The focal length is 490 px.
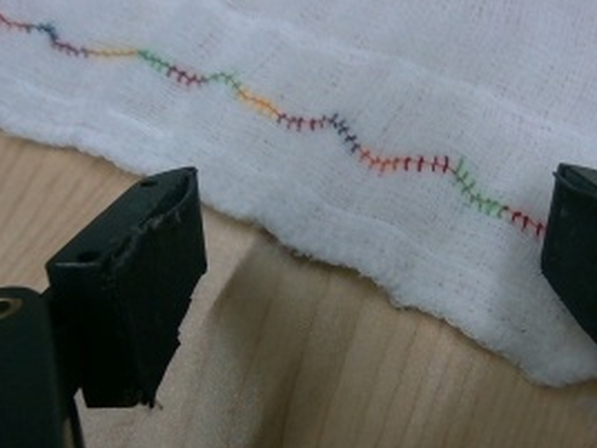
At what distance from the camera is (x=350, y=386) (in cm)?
10.0

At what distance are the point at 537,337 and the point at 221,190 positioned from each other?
0.077m

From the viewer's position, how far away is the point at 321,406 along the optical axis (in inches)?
3.94

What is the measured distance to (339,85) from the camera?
104 mm

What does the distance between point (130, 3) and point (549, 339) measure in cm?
14.7

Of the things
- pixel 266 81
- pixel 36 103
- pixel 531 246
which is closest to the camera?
pixel 531 246

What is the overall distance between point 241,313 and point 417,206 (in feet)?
0.150

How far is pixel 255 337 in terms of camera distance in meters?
0.107

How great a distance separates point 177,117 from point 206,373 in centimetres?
5.7

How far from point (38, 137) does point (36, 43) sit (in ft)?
0.111

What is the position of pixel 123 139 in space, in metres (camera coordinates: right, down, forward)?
(-0.045, -0.022, 0.128)

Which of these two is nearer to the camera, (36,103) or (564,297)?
(564,297)

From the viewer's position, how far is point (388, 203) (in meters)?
0.106

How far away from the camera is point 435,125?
0.096 m

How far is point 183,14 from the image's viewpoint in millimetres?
142

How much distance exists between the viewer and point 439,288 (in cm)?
10.3

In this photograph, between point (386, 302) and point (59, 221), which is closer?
point (386, 302)

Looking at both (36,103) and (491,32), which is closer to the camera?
(491,32)

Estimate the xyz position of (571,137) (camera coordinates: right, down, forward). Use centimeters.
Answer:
(5.6, -1.8, 9.4)

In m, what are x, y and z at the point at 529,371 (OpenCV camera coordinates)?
(0.047, 0.030, 0.095)

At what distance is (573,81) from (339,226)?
2.73 inches

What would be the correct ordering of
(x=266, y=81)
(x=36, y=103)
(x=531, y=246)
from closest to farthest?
(x=531, y=246), (x=266, y=81), (x=36, y=103)

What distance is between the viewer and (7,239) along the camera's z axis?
0.417 feet
